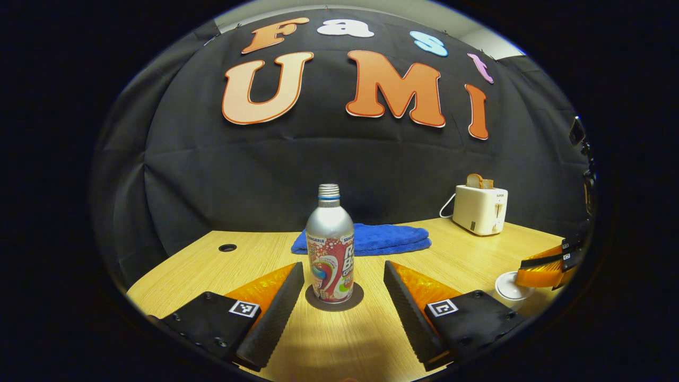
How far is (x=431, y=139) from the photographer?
0.491 metres

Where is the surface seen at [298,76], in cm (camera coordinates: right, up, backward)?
(-12.2, 38.7, -36.8)

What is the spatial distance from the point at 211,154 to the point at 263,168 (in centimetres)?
18.7

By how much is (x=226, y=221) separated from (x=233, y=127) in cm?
34.1

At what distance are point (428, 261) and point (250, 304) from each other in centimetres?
35.7

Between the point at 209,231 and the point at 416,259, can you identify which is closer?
the point at 416,259

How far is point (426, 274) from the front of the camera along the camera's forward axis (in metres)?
0.265

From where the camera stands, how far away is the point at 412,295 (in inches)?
3.48

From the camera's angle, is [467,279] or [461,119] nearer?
[467,279]

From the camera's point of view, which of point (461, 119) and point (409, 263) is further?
point (461, 119)

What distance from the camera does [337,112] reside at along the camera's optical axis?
0.423 metres

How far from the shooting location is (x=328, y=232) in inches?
7.09

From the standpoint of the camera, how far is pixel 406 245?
36.8 cm

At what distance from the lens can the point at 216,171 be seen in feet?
1.346

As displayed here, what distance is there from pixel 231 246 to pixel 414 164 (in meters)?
0.623

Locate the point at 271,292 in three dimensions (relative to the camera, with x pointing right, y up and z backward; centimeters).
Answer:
(-4.9, -8.0, -9.5)

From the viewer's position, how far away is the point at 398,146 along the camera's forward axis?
0.482 metres
